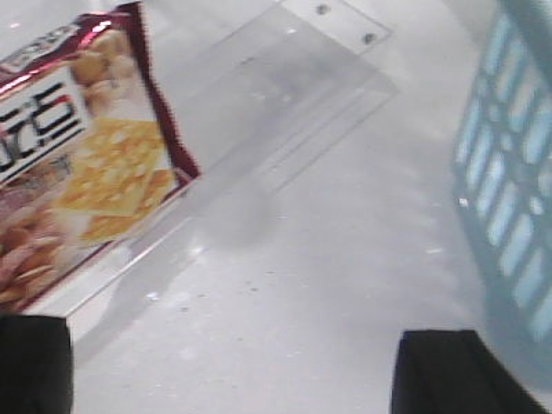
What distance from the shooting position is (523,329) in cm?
35.5

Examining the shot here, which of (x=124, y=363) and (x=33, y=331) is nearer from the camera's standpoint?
(x=33, y=331)

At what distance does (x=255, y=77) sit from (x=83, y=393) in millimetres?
248

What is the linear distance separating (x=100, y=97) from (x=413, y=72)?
0.819 ft

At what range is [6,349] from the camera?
0.10 meters

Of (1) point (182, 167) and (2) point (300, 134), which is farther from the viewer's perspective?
(2) point (300, 134)

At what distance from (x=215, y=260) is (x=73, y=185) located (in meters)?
0.10

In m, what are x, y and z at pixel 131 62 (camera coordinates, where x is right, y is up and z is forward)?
(-0.072, 0.072, 0.337)

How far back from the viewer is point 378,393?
0.35m

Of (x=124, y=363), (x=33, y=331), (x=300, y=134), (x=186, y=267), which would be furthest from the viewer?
(x=300, y=134)

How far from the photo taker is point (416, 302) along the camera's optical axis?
387 mm

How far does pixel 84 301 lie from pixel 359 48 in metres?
0.27

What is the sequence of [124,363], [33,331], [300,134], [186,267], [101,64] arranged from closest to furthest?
[33,331], [101,64], [124,363], [186,267], [300,134]

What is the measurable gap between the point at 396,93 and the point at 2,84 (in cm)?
27.5

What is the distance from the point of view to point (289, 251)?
0.40 meters

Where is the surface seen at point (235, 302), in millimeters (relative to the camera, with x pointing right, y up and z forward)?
(-23, -54, 382)

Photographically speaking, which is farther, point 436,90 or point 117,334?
point 436,90

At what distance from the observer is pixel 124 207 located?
1.213 ft

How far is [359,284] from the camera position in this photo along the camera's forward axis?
0.39 m

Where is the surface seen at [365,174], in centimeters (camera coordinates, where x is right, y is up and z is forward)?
(5.7, 2.1, 43.8)

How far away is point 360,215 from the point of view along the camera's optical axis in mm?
419

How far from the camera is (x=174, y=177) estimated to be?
0.39 meters

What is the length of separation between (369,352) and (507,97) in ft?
0.49
